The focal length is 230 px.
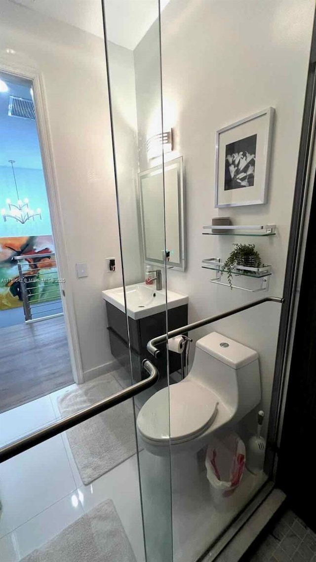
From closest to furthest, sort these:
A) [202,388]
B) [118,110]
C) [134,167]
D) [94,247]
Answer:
[118,110] < [134,167] < [202,388] < [94,247]

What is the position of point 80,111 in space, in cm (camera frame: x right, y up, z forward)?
(-59, 129, 176)

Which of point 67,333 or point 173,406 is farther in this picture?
point 67,333

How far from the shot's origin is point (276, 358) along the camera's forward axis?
3.96ft

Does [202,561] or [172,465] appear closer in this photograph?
[202,561]

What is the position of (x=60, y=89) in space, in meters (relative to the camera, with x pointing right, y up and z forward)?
(-0.70, 1.38, 1.66)

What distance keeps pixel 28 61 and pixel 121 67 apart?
907 mm

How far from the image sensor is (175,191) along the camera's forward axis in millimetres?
1713

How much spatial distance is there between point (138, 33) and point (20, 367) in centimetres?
289

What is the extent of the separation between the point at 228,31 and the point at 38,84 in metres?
1.24

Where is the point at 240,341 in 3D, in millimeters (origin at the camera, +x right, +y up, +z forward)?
(506, -369, 1422)

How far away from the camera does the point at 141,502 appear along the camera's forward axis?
928mm

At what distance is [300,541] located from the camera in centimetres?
110

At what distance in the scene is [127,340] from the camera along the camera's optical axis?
6.25ft

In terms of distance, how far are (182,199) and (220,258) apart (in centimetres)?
52

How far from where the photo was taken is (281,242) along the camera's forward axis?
1.12 meters

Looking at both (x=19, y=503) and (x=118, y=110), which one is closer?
(x=118, y=110)

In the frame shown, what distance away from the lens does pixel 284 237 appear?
1.10 m

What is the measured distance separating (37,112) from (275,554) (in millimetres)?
2857

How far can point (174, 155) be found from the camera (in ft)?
5.51

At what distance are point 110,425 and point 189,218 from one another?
1652mm

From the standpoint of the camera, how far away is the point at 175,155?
167 cm

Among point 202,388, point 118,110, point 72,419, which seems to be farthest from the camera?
point 202,388
